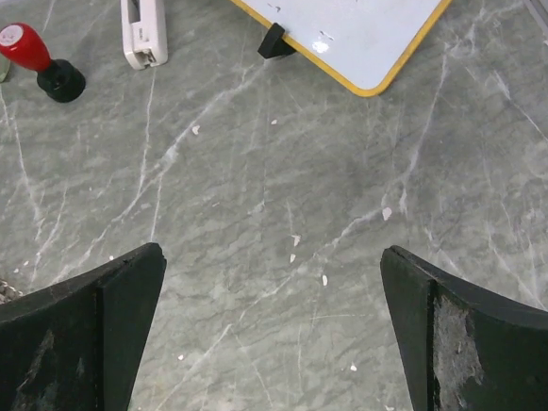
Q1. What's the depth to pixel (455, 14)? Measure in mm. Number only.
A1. 354

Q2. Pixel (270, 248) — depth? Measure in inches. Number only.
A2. 12.2

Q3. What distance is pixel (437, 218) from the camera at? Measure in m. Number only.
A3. 0.295

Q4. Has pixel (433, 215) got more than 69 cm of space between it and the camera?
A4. No.

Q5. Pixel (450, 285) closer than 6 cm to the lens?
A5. No.

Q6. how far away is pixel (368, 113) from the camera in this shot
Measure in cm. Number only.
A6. 33.5

